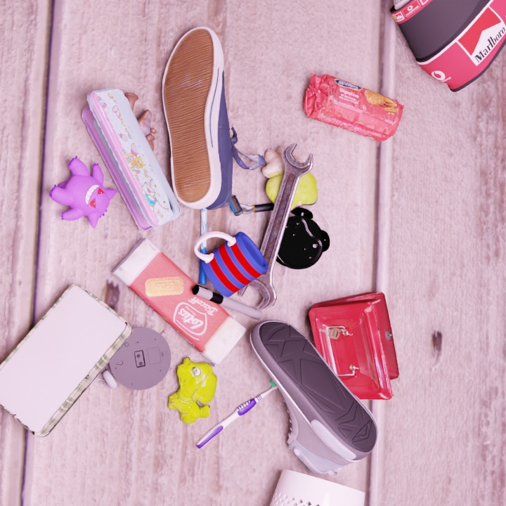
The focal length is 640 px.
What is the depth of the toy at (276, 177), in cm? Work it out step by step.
Endpoints: (261, 170), (316, 202)
True span ≈ 10.5 cm
Span in pixels = √((316 - 261)² + (202 - 170)²) = 64 px
Distance = focal length × true span / span in pixels = 640 × 10.5 / 64 = 105.0 cm
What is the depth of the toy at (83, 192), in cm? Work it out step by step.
Endpoints: (97, 163), (62, 219)
True span ≈ 9.9 cm
Span in pixels = √((97 - 62)² + (219 - 163)²) = 66 px
Distance = focal length × true span / span in pixels = 640 × 9.9 / 66 = 96.0 cm
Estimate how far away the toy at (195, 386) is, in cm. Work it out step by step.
Endpoints: (202, 362), (185, 423)
True span ≈ 10.0 cm
Span in pixels = √((202 - 185)² + (423 - 362)²) = 63 px
Distance = focal length × true span / span in pixels = 640 × 10.0 / 63 = 101.6 cm
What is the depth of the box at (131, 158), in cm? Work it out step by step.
Endpoints: (95, 90), (163, 224)
True span ≈ 22.3 cm
Span in pixels = √((163 - 95)² + (224 - 90)²) = 150 px
Distance = focal length × true span / span in pixels = 640 × 22.3 / 150 = 95.1 cm
